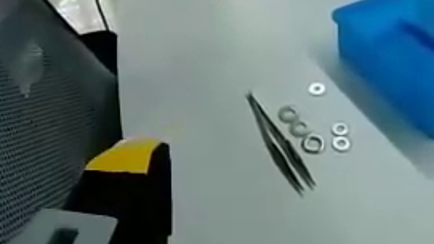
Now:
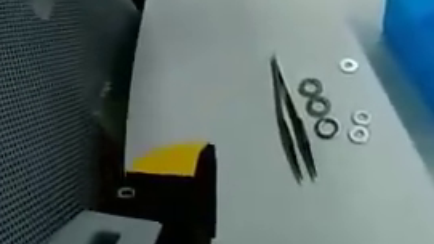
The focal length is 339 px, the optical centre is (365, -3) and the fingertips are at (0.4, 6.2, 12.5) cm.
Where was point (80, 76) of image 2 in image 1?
[77, 142]
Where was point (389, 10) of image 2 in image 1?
[342, 34]
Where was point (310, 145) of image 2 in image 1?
[302, 161]
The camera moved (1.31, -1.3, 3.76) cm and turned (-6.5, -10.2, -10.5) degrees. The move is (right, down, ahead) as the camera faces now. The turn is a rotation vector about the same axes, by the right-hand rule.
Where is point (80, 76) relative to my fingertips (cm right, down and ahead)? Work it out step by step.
In image 1: (77, 142)
Lens distortion: too large to triangulate
Depth by eye ≈ 20.5 cm
Right of the camera ≈ -24.1 cm
Down from the camera ≈ 6.6 cm
From the fingertips = (right, down, depth) - fingertips = (-24.1, 6.6, 20.5) - (0.4, 6.2, 12.5) = (-24.5, 0.4, 8.0) cm
Between the fingers? no
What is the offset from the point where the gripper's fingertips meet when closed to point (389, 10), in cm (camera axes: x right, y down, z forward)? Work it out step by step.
In image 1: (342, 34)
Lens distortion: small
Corrected for the turn = (342, 34) rotated by (6.5, 10.2, 10.5) degrees = (399, -4)
Disparity in y = -4 - 10 = -14 px
Pixels from centre = -4 - (-3) = -1 px
Depth = (focal length × move down - pixels from centre × move ahead) / disparity = (339 × (-1.3) - (-1) × 3.76) / (-14) = (-440.7 - (-3.76)) / (-14) = -436.94 / (-14) = 31.2 cm
Right of the camera = (x - centre x) × depth / focal length = (389 - 365) × 31.2 / 339 = 2.2 cm
Down from the camera = (y - centre y) × depth / focal length = (10 - (-3)) × 31.2 / 339 = 1.2 cm
From the fingertips = (right, down, depth) - fingertips = (2.2, 1.2, 31.2) - (0.4, 6.2, 12.5) = (1.8, -5.0, 18.7) cm
Between the fingers? no
